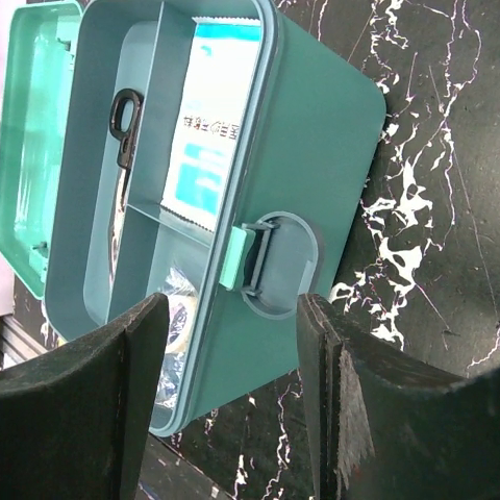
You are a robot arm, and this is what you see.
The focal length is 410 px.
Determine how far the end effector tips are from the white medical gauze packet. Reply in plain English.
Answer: Roughly 5 inches.
